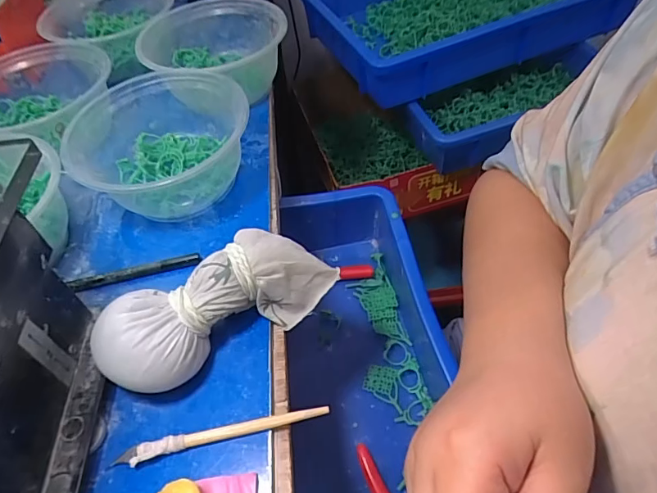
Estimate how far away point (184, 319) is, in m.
0.263
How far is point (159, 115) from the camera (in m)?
0.342
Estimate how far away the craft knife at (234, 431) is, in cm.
25.7
